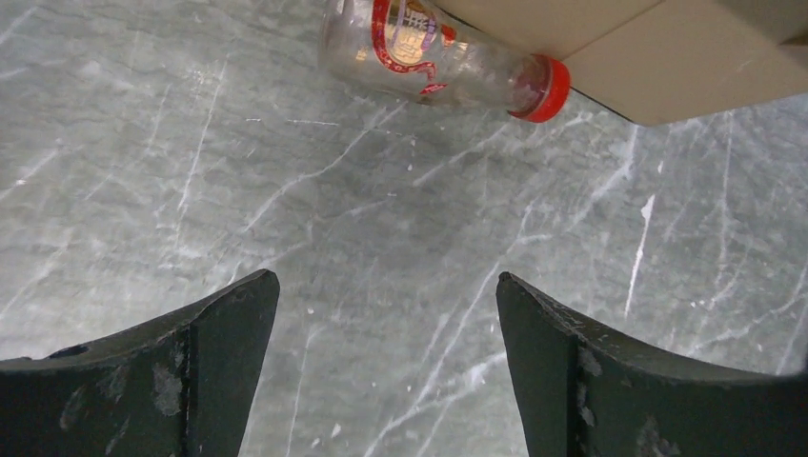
Viewing this photo upside down, on which side of the red cap at pixel (542, 113) does the bottle at pixel (399, 48) appear: right or left?
[1] right
[2] left
[1]

To crop this photo so the bottle at pixel (399, 48) stays in but the red cap at pixel (542, 113) is cut off, which side should I trim from, right or left?
[1] right
[2] left
[1]

